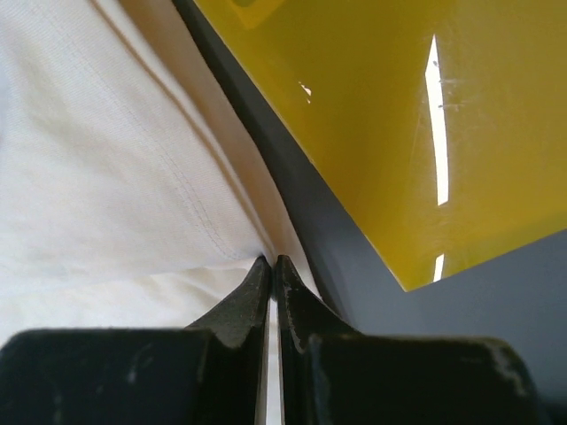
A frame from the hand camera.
Tell me which of the spot at pixel (221, 268) and the spot at pixel (481, 27) sits nearer to the lens.
a: the spot at pixel (221, 268)
b: the spot at pixel (481, 27)
b
Could you work out the distance between the spot at pixel (25, 134) and the spot at pixel (246, 46)?
a: 3.1 cm
b: 6.1 cm
c: 12.0 cm
c
Range to the spot at pixel (555, 197)?
a: 10.9 cm
b: 3.8 cm
c: 2.2 cm
d: 6.4 cm
a
How far from the camera would you say the spot at pixel (25, 134) is?
a: 15.5 cm
b: 28.8 cm
c: 8.4 cm
d: 4.5 cm
a
What's the depth of the spot at pixel (547, 136) in this frame?
a: 2.2 cm
b: 6.1 cm
c: 3.7 cm
d: 10.0 cm
d
What's the camera's distance to the spot at pixel (128, 124)?
a: 28.5 cm
b: 58.9 cm
c: 13.8 cm
d: 6.7 cm
c
What is the distance between the spot at pixel (481, 27) and the spot at pixel (547, 136), measured point to point?
a: 2.5 cm
b: 8.7 cm
c: 3.8 cm
d: 5.7 cm
c
